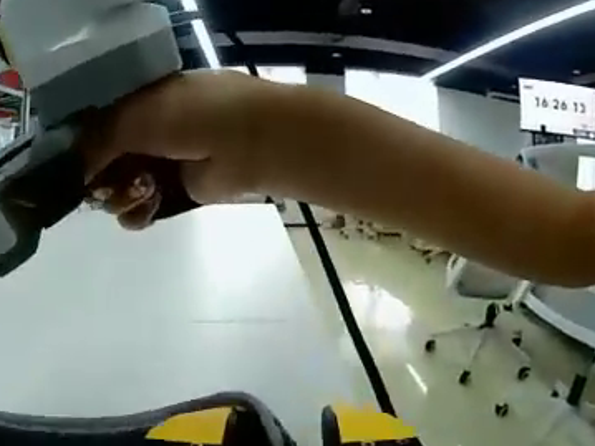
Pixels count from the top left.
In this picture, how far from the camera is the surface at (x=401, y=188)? 14.3 cm
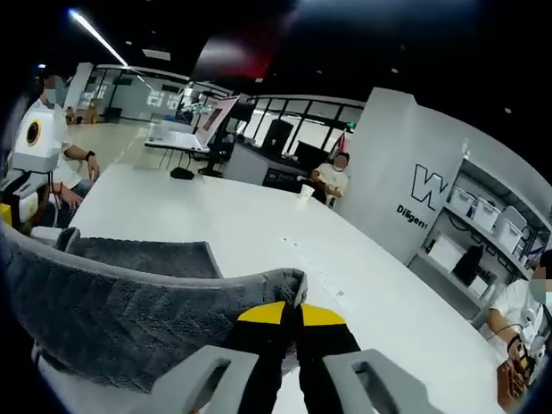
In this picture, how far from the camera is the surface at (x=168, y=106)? 457.0 cm
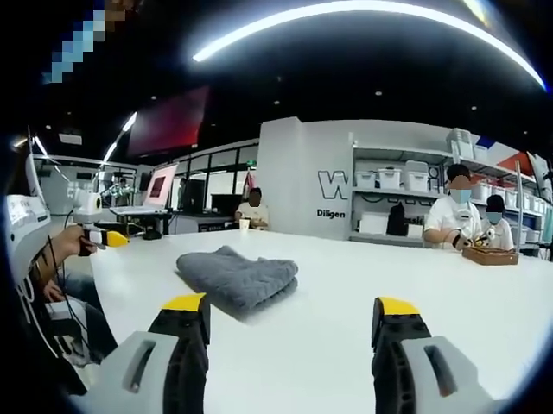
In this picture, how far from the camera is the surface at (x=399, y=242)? 229.1 cm
